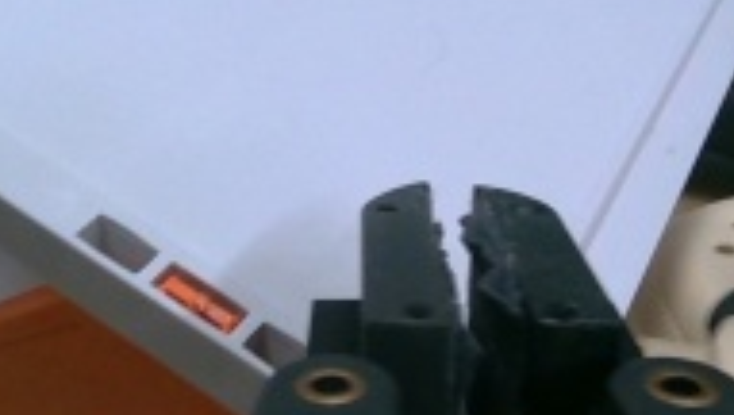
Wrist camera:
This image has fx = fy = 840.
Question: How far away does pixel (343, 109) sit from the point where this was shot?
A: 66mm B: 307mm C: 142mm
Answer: C

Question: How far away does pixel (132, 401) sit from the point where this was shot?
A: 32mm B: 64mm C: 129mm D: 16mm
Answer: C

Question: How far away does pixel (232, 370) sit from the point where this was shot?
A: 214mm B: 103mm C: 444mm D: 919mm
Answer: B

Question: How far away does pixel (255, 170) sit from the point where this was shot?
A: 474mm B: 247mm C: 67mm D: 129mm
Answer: D

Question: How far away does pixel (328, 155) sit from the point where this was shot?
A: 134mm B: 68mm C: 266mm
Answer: A

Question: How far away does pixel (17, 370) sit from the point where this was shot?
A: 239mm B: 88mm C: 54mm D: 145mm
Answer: D

